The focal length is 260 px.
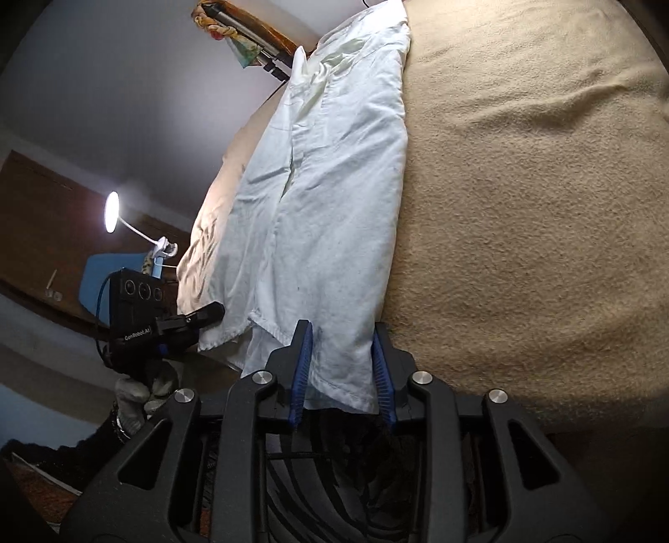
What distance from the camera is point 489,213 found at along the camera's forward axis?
10.0cm

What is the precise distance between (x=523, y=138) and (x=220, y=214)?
43.0 centimetres

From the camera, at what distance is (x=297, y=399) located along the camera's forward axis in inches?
2.97

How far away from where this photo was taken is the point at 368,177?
135 millimetres

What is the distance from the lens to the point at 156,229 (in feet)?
4.833

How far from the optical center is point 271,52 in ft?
1.407

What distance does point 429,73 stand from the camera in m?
0.155

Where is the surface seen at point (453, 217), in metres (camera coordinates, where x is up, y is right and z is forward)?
(0.023, 0.057, 0.113)

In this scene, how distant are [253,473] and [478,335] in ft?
0.301

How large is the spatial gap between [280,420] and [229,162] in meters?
0.611

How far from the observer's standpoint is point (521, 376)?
0.235 feet

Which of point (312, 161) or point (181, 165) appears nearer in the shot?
point (312, 161)

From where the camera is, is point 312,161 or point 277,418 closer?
point 277,418

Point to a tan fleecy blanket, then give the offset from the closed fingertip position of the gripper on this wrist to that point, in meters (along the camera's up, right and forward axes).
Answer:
(522, 208), offset (0.061, 0.080, -0.041)

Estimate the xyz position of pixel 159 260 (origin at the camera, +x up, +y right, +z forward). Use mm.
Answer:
(23, -613, 757)

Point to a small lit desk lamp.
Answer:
(112, 206)

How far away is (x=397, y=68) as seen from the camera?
16.0 cm

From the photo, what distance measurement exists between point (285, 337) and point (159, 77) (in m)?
0.930

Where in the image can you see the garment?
[334, 200]
